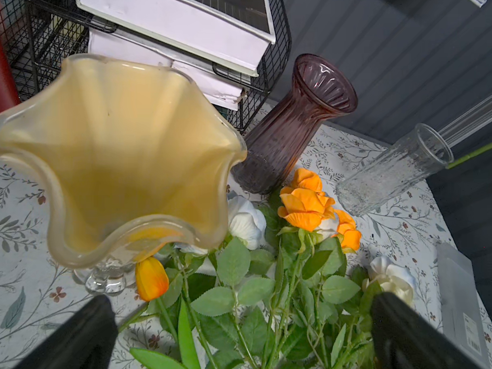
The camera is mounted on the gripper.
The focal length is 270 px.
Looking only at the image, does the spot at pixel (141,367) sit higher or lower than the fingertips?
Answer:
lower
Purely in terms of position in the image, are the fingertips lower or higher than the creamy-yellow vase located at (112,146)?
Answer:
lower
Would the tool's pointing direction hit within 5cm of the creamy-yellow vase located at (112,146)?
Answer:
no
